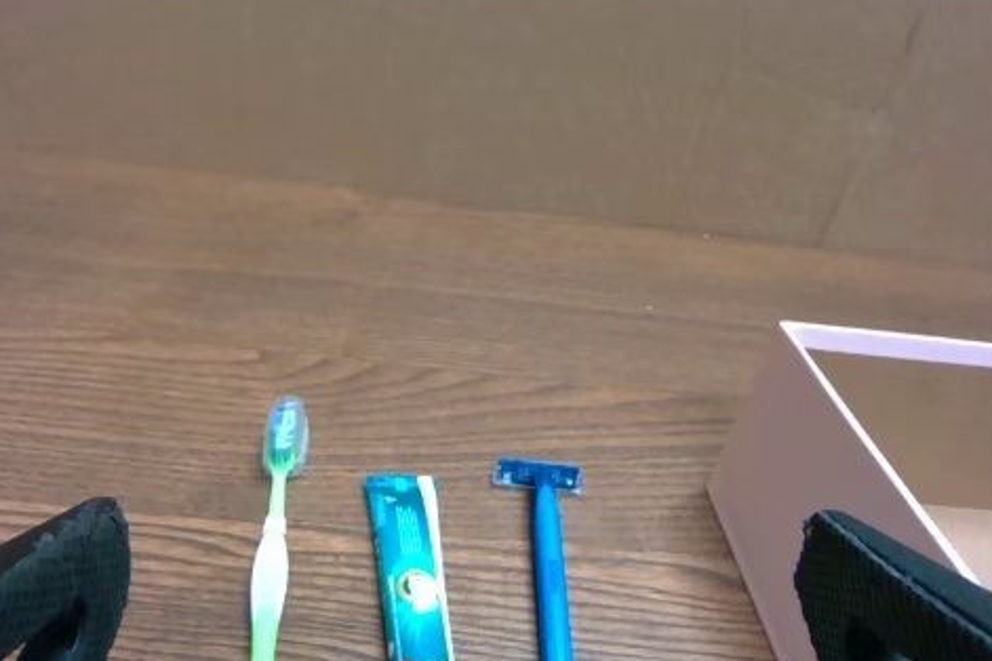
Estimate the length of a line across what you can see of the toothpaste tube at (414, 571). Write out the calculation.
Real span ≈ 2.4 cm
Edges: (379, 575), (440, 569)
Span in pixels = sqrt((440 - 379)^2 + (575 - 569)^2) = 61 px
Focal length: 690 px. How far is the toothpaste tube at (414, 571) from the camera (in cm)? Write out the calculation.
Distance from the camera = focal length * real span / span in pixels = 690 * 2.4 / 61 = 27.1 cm
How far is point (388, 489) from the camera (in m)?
0.308
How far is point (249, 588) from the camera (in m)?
0.265
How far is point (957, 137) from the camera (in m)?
0.593
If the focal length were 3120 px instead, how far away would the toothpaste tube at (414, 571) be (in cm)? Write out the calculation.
Distance from the camera = focal length * real span / span in pixels = 3120 * 2.4 / 61 = 122.8 cm
